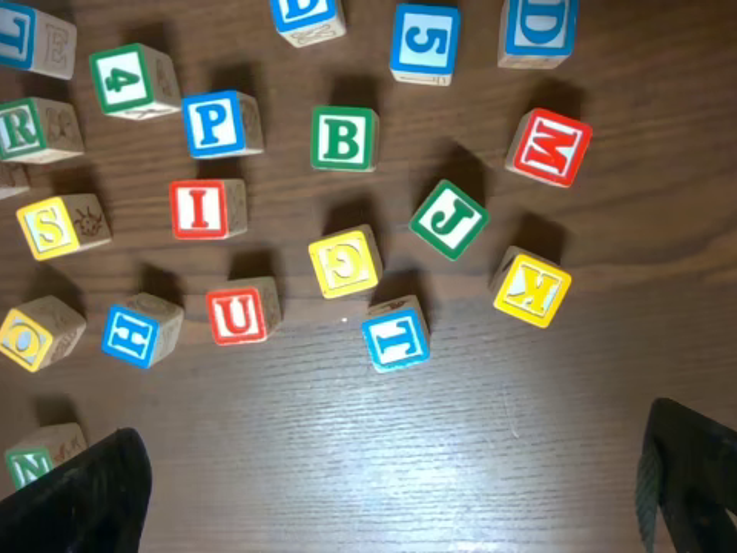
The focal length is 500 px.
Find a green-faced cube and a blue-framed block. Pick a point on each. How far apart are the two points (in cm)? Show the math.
Green-faced cube: pixel (450, 220), depth ≈ 24.8 cm
Blue-framed block: pixel (426, 39), depth ≈ 23.2 cm
Gap in the image plane ≈ 8.4 cm
Depth gap = 24.8 - 23.2 = 1.6 cm
Distance = √(gap in the image plane² + depth gap²) = √(8.4² + 1.6²) = 8.6 cm
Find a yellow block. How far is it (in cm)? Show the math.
Pixel: (535, 284)
Edge pixels: (519, 318), (546, 263)
Apparent span = √((546 - 519)² + (318 - 263)²) = 61 px
Actual span ≈ 3.1 cm
Depth = focal length × actual span / apparent span = 500 × 3.1 / 61 = 25.4 cm
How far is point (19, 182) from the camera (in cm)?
29.3
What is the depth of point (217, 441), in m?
0.323
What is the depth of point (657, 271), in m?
0.271
